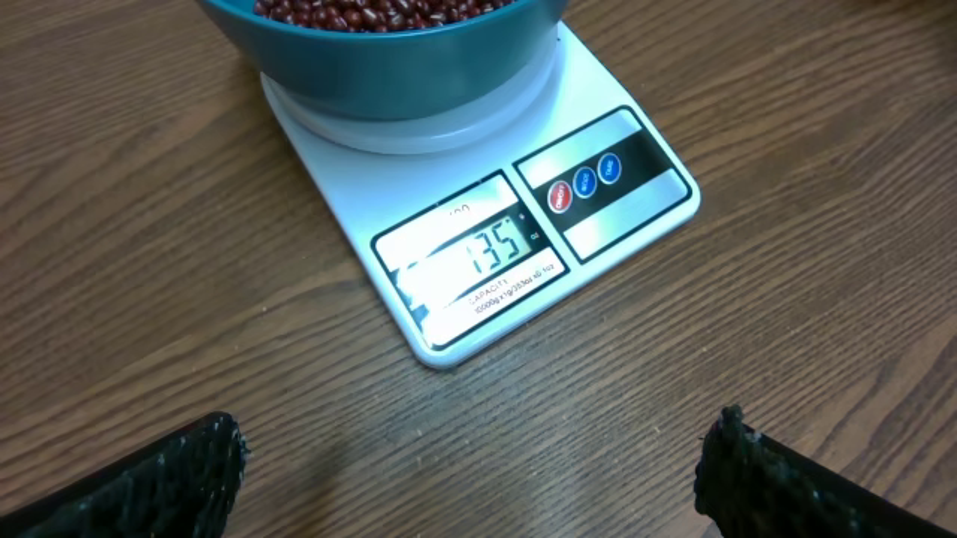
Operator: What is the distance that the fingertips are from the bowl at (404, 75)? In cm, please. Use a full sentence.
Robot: The distance separating the bowl at (404, 75) from the fingertips is 12.0 centimeters.
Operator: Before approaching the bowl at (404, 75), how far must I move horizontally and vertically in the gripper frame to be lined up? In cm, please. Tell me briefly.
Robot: Go 2.4 centimeters left and 6.0 centimeters up.
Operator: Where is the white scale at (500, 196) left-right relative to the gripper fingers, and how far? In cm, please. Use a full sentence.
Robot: The left/right displacement of the white scale at (500, 196) relative to the tool tip is 0.9 centimeters right.
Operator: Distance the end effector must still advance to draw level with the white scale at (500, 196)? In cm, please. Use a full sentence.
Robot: Ignoring sideways offset, the white scale at (500, 196) is ahead of the fingertips along the approach axis by 13.7 centimeters.
